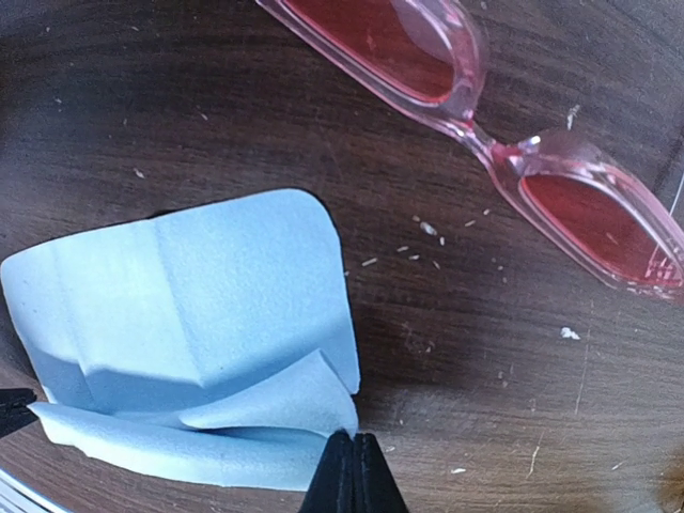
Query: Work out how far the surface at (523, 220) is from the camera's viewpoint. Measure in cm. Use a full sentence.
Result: Along the camera's viewing axis, the surface at (523, 220) is 9.5 centimeters out.
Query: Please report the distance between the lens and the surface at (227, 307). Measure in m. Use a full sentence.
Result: The surface at (227, 307) appears at a camera distance of 0.100 meters.
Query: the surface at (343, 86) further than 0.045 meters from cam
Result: yep
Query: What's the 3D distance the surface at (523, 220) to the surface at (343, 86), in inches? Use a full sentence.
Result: The direct distance between the surface at (523, 220) and the surface at (343, 86) works out to 2.4 inches.
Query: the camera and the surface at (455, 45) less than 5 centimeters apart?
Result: nope
